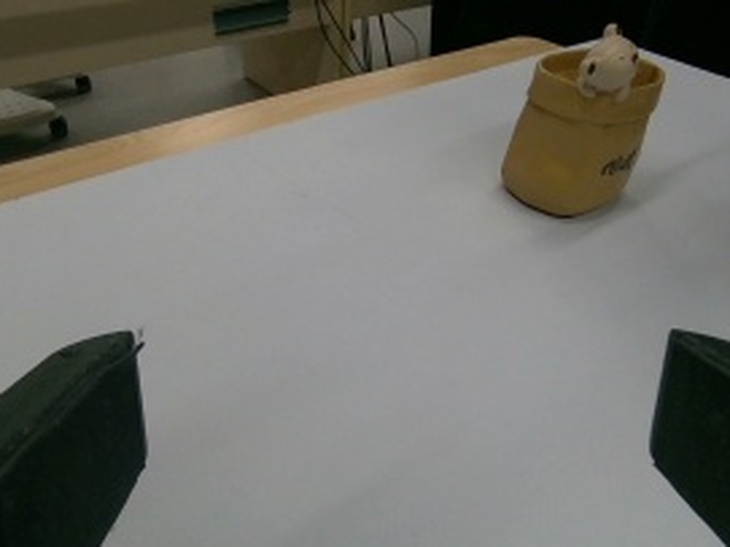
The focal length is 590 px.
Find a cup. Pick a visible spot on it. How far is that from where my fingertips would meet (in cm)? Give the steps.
Where the fingertips would meet: at (387, 361), depth ≈ 11.4 cm
Cup: at (580, 130), depth ≈ 32.4 cm
Ahead = object depth - fingertip depth = 32.4 - 11.4 = 21.0 cm
Right of the fingertips ≈ 12.5 cm
Down from the fingertips ≈ -11.5 cm
Total distance = √(ahead² + right² + down²) = √(21.0² + 12.5² + (-11.5)²) = 27.0 cm
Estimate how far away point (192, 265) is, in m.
0.318
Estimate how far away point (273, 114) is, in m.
0.504
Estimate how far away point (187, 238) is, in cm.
33.6
